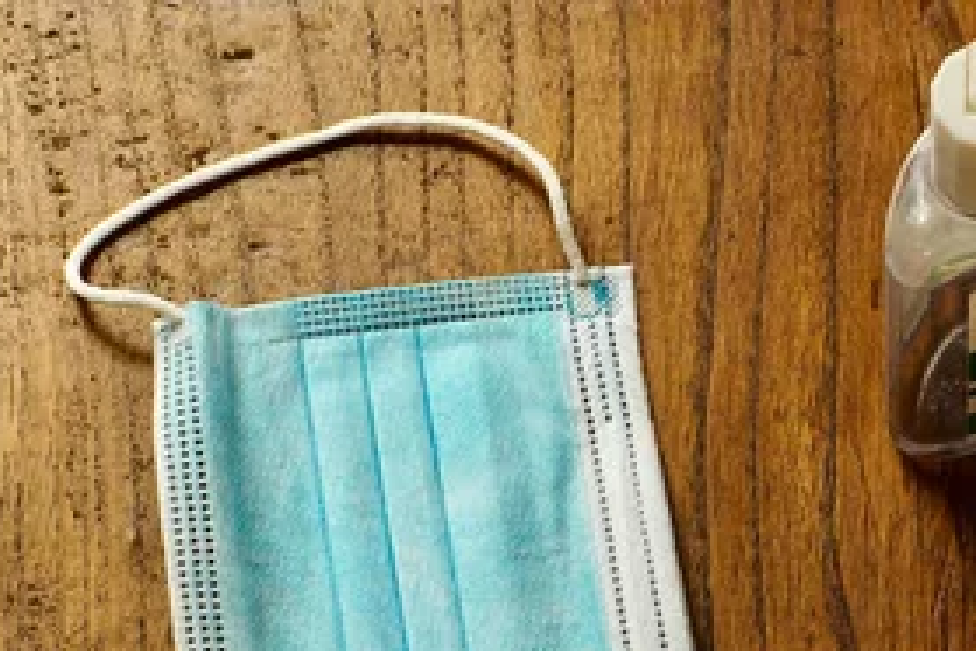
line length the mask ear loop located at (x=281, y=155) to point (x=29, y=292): 57 millimeters
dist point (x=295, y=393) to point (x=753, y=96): 110 millimeters
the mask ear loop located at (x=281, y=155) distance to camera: 736 millimeters
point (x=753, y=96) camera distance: 740 millimeters
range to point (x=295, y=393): 728 millimeters
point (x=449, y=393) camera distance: 731 millimeters
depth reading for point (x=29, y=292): 730 millimeters
